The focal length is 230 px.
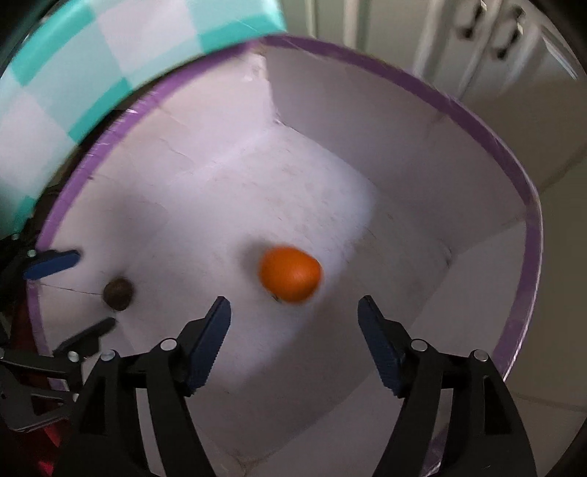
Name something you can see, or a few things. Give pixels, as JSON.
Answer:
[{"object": "orange tangerine", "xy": [290, 273]}]

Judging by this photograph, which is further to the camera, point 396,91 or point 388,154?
point 388,154

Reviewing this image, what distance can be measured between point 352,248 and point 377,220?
36 millimetres

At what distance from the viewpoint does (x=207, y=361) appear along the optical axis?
0.08 metres

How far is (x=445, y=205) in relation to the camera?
0.14 m

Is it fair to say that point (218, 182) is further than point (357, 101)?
Yes

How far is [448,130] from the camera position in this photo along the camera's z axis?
0.10 metres

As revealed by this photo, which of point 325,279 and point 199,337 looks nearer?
point 199,337

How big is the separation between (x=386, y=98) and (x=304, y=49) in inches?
2.85

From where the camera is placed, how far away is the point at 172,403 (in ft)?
0.15

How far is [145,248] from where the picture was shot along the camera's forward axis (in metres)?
0.20

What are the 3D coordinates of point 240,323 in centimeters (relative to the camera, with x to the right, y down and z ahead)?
(-4.4, 6.7, 17.6)

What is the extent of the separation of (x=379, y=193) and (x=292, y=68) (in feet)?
0.46

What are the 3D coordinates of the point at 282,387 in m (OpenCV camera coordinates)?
(-0.009, 0.119, 0.159)

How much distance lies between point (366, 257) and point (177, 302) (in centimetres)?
17.3

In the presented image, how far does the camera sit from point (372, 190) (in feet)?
0.67

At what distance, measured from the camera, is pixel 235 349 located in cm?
17.0

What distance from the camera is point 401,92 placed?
0.10 meters
